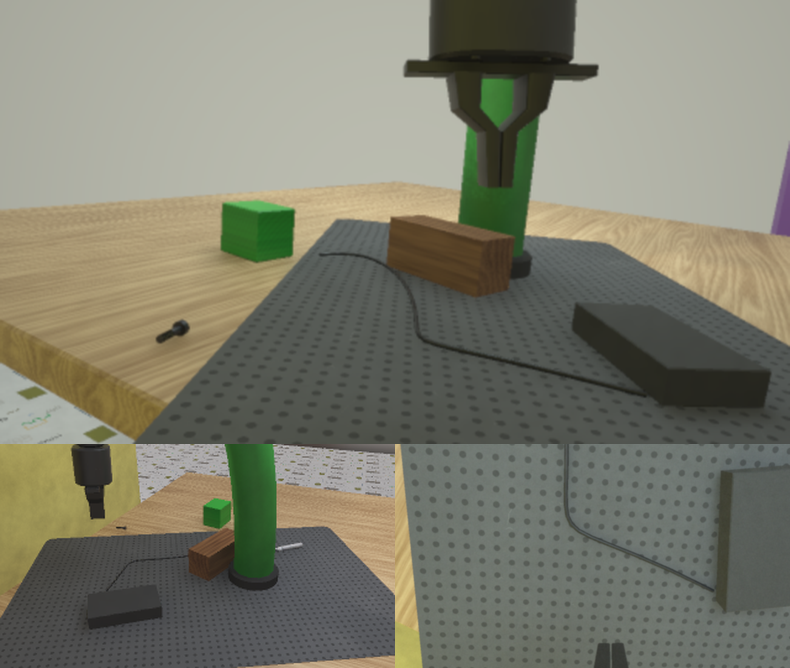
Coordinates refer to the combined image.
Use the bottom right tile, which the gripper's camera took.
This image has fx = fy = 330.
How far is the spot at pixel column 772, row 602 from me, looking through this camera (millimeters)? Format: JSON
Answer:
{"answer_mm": 258}
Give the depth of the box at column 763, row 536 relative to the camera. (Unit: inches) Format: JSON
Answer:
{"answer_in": 9.4}
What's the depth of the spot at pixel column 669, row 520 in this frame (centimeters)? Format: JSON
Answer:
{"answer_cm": 25.6}
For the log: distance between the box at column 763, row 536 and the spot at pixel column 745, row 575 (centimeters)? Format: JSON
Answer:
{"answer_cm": 3.3}
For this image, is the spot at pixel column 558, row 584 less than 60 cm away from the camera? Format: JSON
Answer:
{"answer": true}
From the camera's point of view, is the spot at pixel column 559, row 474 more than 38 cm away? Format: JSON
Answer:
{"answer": false}
